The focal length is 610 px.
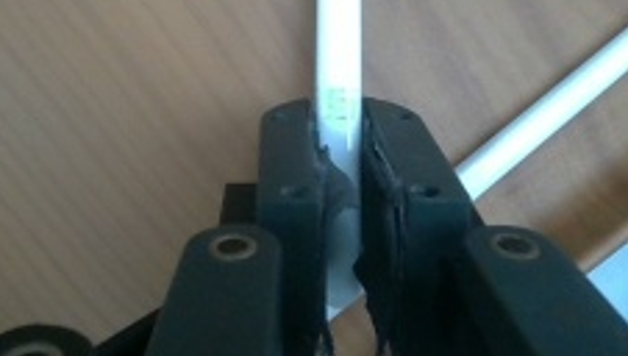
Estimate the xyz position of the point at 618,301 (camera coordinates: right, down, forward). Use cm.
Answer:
(6.0, 2.4, 12.6)

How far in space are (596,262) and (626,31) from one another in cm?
4.4

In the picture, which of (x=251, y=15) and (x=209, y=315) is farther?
(x=251, y=15)

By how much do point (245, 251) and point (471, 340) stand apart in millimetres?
27

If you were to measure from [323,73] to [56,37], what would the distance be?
50mm

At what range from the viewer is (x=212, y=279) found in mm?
65

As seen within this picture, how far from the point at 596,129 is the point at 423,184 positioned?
5.7 cm

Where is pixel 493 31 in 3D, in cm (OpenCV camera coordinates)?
(3.4, -2.8, 11.3)

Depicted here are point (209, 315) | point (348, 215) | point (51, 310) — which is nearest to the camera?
point (209, 315)

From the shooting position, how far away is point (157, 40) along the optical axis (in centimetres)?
10.8

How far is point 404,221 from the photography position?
7.5 cm

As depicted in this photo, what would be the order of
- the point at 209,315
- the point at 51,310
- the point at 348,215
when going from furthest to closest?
the point at 51,310 > the point at 348,215 > the point at 209,315

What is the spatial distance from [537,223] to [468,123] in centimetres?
2.3

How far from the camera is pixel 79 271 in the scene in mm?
111

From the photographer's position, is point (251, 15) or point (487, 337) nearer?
point (487, 337)

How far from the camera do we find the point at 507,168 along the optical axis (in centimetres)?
11.3

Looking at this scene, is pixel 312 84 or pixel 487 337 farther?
pixel 312 84

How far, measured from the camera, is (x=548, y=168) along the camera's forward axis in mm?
116

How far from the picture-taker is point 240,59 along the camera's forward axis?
110 millimetres

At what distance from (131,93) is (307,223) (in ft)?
0.170

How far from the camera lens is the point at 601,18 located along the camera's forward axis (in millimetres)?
115

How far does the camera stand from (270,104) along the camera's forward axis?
0.362 ft

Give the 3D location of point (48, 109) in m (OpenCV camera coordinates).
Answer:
(-0.049, -0.013, 0.108)
